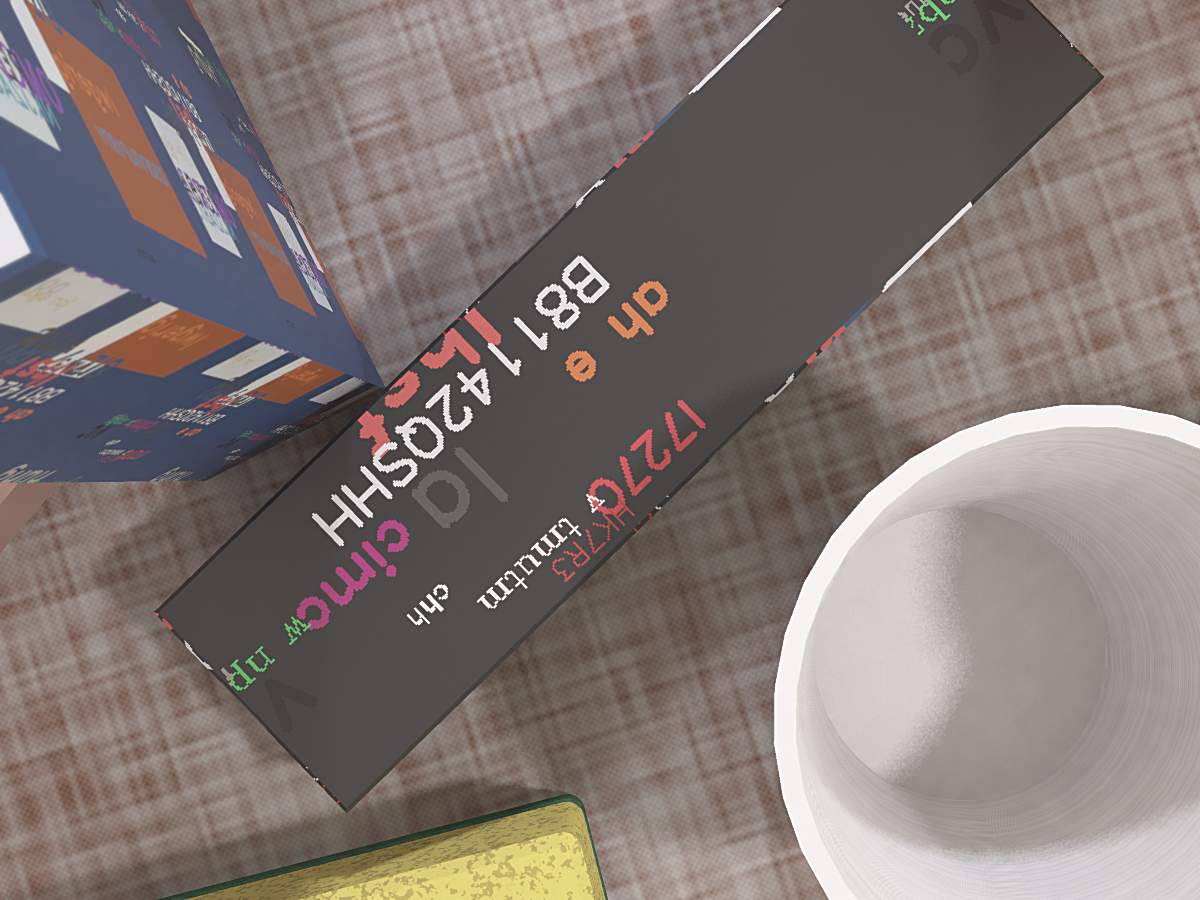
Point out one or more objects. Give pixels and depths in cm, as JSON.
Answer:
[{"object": "cup", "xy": [1006, 669], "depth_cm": 29.2}]

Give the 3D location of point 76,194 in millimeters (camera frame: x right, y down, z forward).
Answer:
(-46, -23, 136)

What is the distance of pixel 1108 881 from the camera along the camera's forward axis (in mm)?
248

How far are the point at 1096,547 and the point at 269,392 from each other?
14.9 cm

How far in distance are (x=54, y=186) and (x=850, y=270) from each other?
0.522ft

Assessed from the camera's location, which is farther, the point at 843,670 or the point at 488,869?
the point at 843,670

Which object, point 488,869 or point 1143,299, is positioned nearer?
point 488,869

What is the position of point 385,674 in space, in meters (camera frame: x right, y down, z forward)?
(-0.036, 0.038, 0.262)

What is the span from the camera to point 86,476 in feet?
0.734

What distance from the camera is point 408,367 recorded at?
0.263 m

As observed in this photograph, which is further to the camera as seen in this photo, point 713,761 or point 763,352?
point 713,761

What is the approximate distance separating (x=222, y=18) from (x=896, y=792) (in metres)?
0.196

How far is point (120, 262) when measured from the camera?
140 millimetres

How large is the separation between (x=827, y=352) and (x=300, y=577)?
0.357 ft

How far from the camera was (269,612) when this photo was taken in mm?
262

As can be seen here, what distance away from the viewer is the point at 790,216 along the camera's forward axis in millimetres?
262

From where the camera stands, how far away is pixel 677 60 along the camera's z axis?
29.8 cm

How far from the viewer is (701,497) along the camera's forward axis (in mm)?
297
